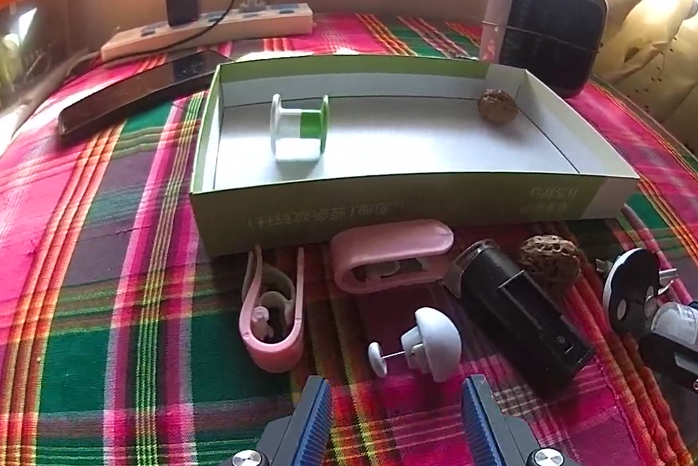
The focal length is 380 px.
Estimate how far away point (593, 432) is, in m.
0.13
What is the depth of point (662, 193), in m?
0.26
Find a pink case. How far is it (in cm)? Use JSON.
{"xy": [369, 256], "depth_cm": 13.8}
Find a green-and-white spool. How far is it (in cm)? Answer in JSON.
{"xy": [296, 130], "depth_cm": 18.5}
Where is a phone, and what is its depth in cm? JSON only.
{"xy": [183, 76], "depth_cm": 24.1}
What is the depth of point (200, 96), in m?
0.24
